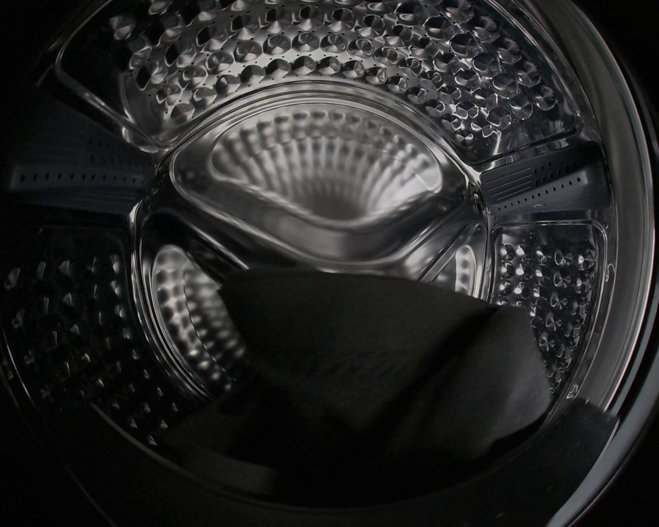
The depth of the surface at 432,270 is 181 mm.
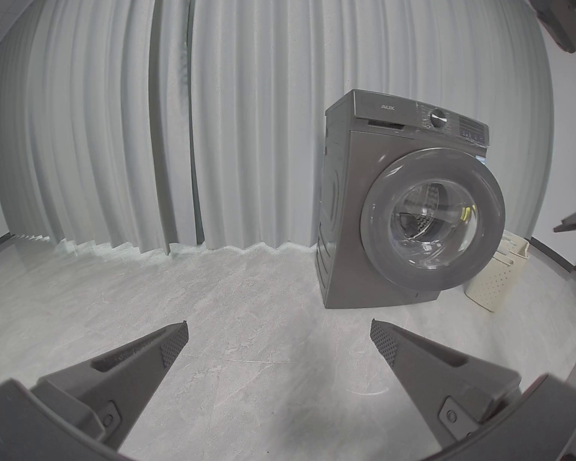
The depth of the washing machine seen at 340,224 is 642 mm.
